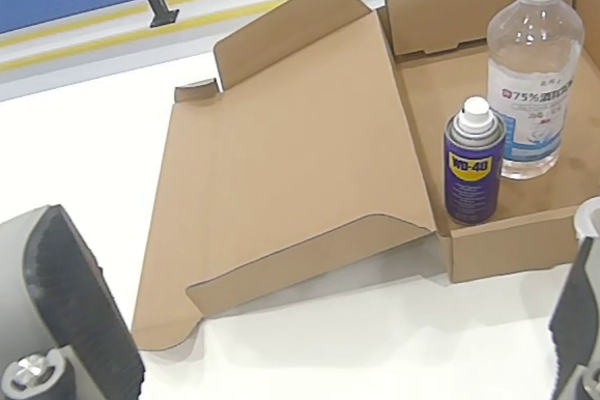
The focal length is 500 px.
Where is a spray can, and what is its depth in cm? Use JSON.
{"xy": [473, 140], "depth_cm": 35.3}
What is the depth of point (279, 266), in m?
0.366
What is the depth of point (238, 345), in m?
0.398
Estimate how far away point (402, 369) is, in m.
0.360
